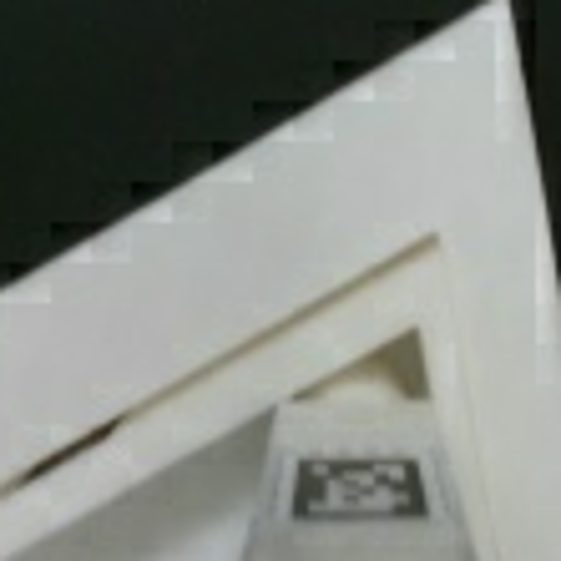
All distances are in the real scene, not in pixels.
the spot at pixel (376, 123) → the spot at pixel (37, 447) length:
7.6 cm
the spot at pixel (507, 22) or the spot at pixel (290, 502) in front:
the spot at pixel (290, 502)
the spot at pixel (265, 235) z distance from camera:
15.5 cm
the spot at pixel (376, 123) camera depth:
15.2 cm
the spot at pixel (285, 229) distance to camera:
15.5 cm
